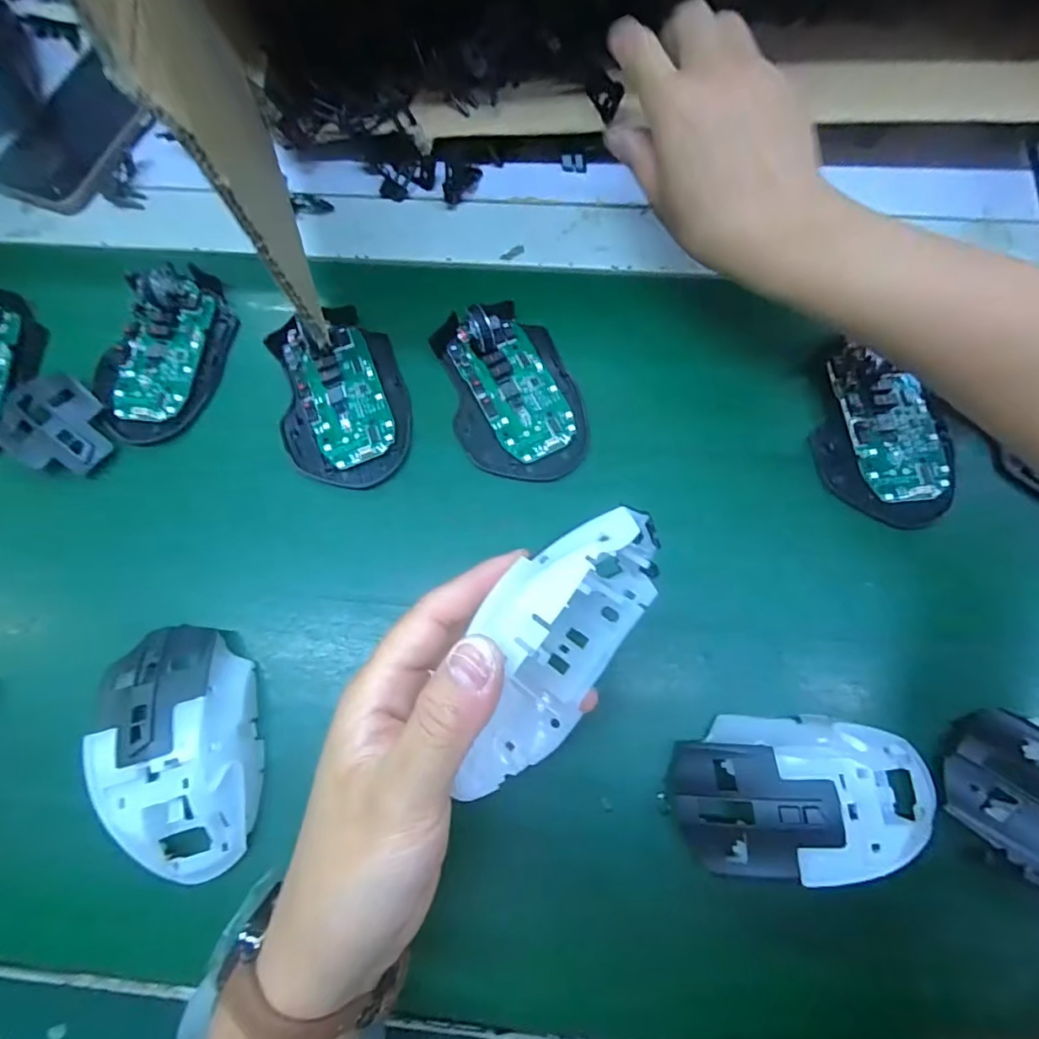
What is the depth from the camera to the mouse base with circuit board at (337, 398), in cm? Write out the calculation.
Edges: (327, 307), (361, 490)
True size across the line of sight ≈ 10.9 cm
Size in the image = √((361 - 327)² + (490 - 307)²) = 186 px
Focal length ≈ 540 px
Distance from the camera = focal length · true size / size in the image = 540 · 10.9 / 186 = 31.6 cm
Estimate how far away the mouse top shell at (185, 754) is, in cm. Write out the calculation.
Edges: (175, 626), (175, 883)
True size across the line of sight ≈ 12.2 cm
Size in the image = 883 - 626 = 257 px
Distance from the camera = focal length · true size / size in the image = 540 · 12.2 / 257 = 25.6 cm
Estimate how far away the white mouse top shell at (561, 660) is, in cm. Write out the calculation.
Edges: (632, 509), (453, 798)
True size across the line of sight ≈ 12.4 cm
Size in the image = √((632 - 453)² + (798 - 509)²) = 340 px
Distance from the camera = focal length · true size / size in the image = 540 · 12.4 / 340 = 19.7 cm
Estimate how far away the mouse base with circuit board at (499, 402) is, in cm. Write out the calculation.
Edges: (485, 305), (537, 482)
True size across the line of sight ≈ 10.7 cm
Size in the image = √((537 - 485)² + (482 - 305)²) = 184 px
Distance from the camera = focal length · true size / size in the image = 540 · 10.7 / 184 = 31.4 cm
